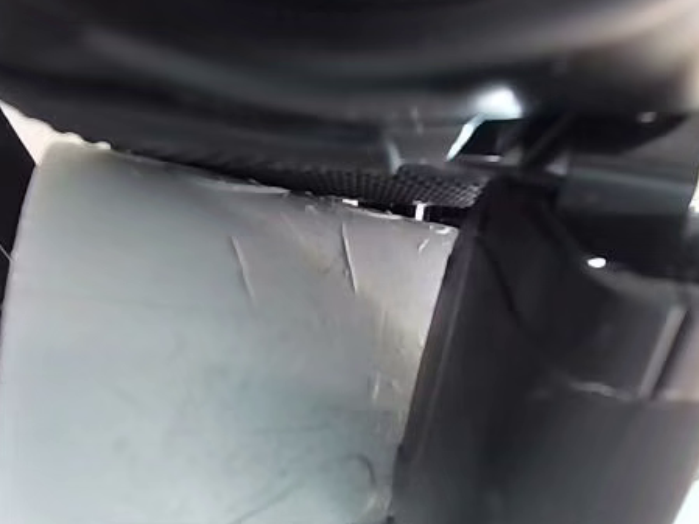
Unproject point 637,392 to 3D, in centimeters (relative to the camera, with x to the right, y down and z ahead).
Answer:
(3.6, 1.6, 5.6)

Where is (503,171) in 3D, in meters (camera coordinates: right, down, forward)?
(0.022, -0.013, 0.067)

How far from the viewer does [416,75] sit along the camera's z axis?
6.2 centimetres

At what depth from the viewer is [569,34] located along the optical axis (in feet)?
0.179

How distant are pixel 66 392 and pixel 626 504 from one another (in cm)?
9.3

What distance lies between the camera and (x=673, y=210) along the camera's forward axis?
2.35 inches

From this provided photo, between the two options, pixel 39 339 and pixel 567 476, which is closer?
pixel 567 476

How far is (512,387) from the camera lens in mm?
63

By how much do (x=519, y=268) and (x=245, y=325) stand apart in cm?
5.5

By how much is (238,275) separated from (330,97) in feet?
0.144

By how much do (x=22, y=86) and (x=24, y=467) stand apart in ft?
0.203

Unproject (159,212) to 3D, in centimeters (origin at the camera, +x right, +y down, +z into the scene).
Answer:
(-3.7, -1.0, 9.9)

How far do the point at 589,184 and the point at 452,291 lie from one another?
0.99 inches

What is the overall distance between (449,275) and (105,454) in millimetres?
69

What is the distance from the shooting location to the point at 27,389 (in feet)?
0.282

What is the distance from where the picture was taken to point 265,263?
97 mm

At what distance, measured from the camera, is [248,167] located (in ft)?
0.317

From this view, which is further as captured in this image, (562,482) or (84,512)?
(84,512)

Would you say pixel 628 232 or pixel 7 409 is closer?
pixel 628 232

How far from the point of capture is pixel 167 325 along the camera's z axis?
9.2 cm

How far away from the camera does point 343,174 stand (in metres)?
0.091
